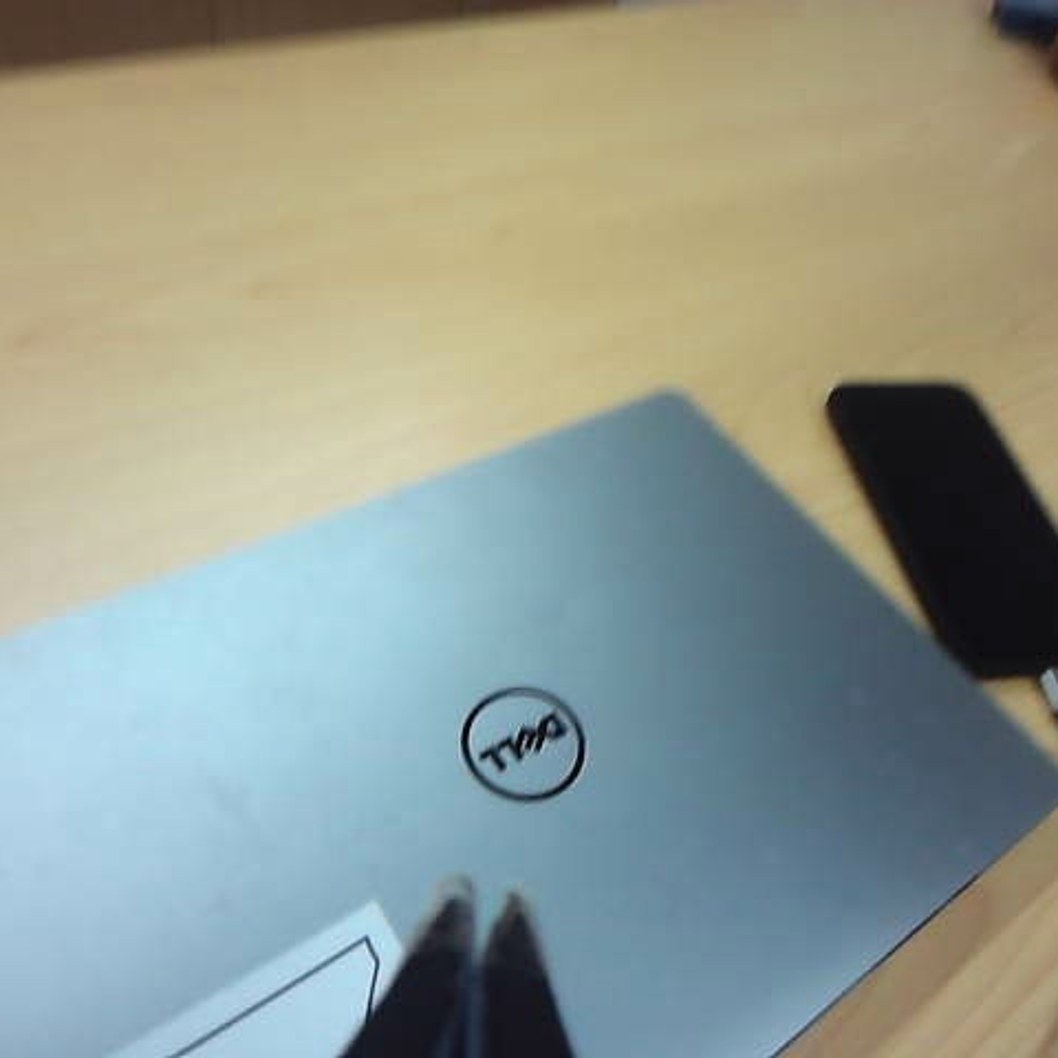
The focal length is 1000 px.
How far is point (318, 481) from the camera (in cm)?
40.4
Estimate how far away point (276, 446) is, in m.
0.41
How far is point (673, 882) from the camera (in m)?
0.30
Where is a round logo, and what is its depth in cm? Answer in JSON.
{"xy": [523, 739], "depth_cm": 32.2}
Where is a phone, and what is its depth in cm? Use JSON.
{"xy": [1003, 589], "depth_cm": 42.0}
